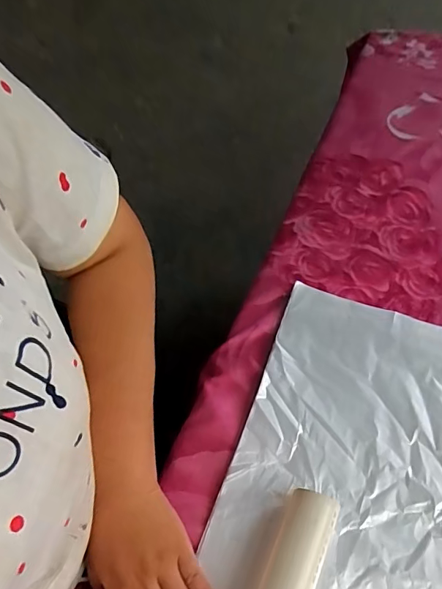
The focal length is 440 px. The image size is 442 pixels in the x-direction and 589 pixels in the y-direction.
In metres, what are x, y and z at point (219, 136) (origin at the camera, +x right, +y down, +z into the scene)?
(0.007, -0.440, 1.399)

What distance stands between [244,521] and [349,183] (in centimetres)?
43.3

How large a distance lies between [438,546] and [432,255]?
1.066 ft

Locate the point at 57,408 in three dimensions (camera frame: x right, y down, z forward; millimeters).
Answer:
(-92, 67, 255)

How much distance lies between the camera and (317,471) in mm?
358

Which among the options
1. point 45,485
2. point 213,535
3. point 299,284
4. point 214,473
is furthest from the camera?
point 299,284

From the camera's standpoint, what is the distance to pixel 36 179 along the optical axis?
0.29m

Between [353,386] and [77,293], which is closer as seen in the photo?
[77,293]

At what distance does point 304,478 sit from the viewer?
356 millimetres

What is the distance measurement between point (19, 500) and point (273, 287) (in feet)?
1.09

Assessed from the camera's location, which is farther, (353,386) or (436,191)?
(436,191)

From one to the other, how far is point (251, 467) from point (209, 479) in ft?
0.12

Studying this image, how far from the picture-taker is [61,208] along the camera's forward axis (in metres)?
0.31

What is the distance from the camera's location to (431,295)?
0.47 metres

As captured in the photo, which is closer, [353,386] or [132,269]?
[132,269]

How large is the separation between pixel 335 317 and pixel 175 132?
120.7 cm

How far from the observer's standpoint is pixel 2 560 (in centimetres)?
22.4

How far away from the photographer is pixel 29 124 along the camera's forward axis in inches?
11.06

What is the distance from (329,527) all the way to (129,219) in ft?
0.93

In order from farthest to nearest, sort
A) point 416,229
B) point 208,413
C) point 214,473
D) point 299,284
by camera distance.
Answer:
point 416,229
point 299,284
point 208,413
point 214,473

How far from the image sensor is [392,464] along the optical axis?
1.176ft

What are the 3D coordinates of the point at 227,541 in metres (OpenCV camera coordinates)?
(0.004, 0.200, 0.327)

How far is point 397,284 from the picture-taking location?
0.49m
